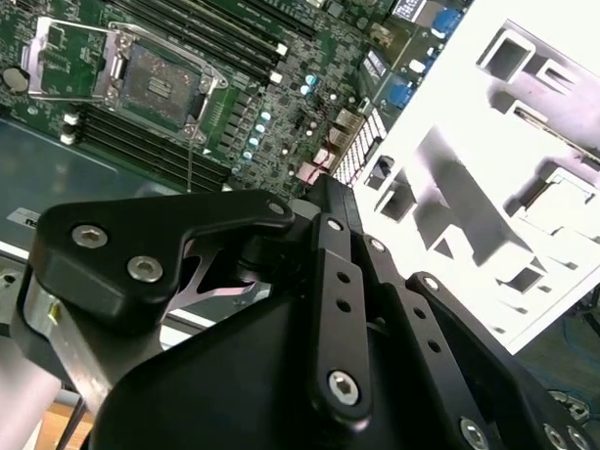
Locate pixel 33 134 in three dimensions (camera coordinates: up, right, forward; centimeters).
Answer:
(8.3, -24.4, 35.3)

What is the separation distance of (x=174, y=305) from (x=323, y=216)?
2.08 inches

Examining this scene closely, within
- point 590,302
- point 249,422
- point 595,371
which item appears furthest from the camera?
point 595,371

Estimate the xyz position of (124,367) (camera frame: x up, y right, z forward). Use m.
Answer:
(-0.025, -0.031, 0.068)

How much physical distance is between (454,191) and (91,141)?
13.36 inches

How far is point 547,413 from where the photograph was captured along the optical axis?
8.4cm

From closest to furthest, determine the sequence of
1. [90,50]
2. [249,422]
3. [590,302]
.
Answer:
[249,422] < [90,50] < [590,302]

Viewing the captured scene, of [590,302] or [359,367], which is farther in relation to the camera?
[590,302]

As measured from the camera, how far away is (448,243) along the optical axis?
421mm

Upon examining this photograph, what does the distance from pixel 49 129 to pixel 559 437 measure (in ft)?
1.38

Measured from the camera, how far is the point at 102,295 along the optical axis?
0.229 ft

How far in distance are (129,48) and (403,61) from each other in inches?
8.95

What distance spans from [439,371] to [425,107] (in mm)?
142

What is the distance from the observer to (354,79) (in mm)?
323

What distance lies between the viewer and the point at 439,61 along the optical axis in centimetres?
17.4

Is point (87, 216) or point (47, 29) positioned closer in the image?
point (87, 216)

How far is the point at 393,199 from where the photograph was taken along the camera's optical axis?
1.256ft

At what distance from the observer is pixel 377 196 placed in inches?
8.36

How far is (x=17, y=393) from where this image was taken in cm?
39.5

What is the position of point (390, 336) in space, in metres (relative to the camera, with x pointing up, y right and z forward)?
(-0.027, 0.022, 0.094)

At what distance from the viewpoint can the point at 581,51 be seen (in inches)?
12.55

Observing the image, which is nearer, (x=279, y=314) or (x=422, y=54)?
(x=279, y=314)

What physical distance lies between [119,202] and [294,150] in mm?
279
